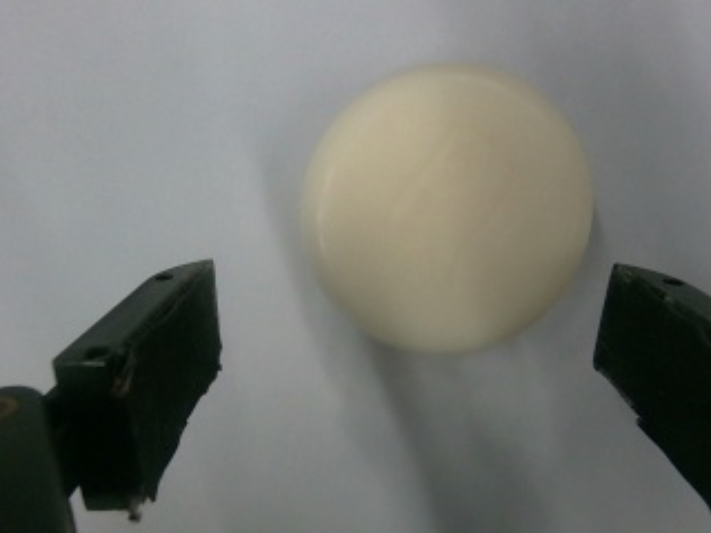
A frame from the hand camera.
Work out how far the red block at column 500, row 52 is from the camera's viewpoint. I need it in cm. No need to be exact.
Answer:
This photo doesn't show any red block.
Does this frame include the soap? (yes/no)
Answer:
Yes
